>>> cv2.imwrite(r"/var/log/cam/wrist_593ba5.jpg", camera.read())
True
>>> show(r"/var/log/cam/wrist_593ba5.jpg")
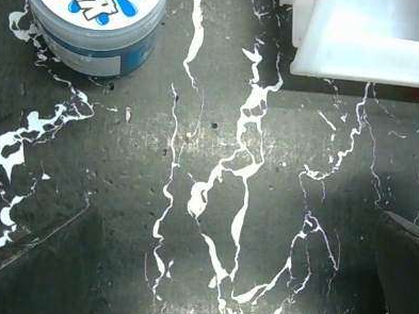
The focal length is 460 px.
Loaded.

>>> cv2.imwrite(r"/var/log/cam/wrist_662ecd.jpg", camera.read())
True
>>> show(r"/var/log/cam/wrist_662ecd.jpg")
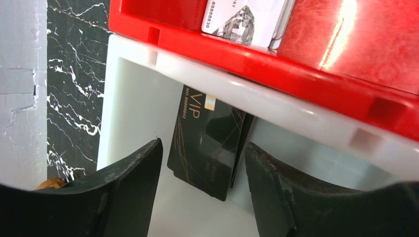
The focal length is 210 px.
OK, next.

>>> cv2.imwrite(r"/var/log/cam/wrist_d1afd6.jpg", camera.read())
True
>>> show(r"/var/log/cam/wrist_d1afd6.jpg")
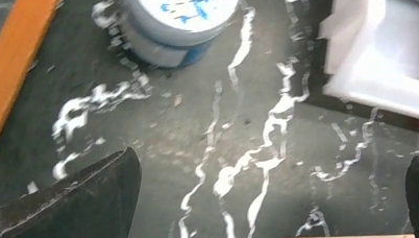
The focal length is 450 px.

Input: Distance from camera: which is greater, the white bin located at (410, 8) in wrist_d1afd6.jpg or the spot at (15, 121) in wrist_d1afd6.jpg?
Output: The white bin located at (410, 8) in wrist_d1afd6.jpg is more distant.
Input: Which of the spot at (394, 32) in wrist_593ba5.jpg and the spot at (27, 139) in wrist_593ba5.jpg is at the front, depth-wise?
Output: The closer one is the spot at (27, 139) in wrist_593ba5.jpg.
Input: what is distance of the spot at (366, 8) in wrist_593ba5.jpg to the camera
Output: Maybe 304 mm.
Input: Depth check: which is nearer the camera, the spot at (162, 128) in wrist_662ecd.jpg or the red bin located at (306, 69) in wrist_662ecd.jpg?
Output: The closer one is the red bin located at (306, 69) in wrist_662ecd.jpg.
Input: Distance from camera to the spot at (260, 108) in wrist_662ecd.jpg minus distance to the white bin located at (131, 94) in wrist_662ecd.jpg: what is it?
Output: Depth difference is -51 mm.
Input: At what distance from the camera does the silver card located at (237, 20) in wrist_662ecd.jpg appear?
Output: It's roughly 141 mm from the lens.
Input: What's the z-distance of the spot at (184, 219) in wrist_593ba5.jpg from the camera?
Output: I'd estimate 270 mm.
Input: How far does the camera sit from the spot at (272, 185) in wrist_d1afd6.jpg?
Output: It's 318 mm away.
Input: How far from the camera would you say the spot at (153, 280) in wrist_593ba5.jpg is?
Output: I'd estimate 263 mm.
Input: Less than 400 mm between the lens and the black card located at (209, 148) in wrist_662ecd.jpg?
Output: yep
